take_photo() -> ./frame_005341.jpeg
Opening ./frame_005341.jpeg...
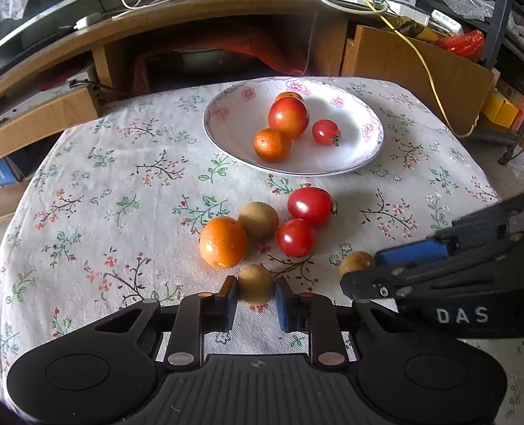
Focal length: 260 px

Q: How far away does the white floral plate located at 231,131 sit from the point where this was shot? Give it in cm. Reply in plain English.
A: Around 25.2 cm.
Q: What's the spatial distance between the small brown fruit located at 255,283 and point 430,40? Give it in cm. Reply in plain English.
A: It comes to 50.8 cm.
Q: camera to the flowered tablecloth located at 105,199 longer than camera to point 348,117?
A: Nope
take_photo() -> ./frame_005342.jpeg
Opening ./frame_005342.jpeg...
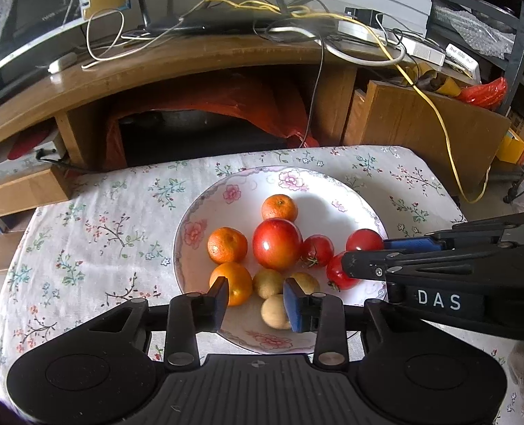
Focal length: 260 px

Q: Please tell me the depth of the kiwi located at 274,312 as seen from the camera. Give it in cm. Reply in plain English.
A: 16.7 cm, roughly.
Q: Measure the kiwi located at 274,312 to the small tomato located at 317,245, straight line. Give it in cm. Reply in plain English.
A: That's roughly 6.7 cm.
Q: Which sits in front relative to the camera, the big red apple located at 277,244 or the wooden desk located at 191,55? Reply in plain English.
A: The big red apple is closest.
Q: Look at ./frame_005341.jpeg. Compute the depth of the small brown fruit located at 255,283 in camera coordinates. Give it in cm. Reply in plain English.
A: 14.3 cm.
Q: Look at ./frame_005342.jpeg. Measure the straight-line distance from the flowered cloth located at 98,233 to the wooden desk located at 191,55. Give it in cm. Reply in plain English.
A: Somewhere around 21.9 cm.
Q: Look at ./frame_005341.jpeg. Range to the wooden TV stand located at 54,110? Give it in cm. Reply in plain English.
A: 26.7 cm from the camera.
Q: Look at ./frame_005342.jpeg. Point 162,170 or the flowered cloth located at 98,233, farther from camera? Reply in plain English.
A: Point 162,170.
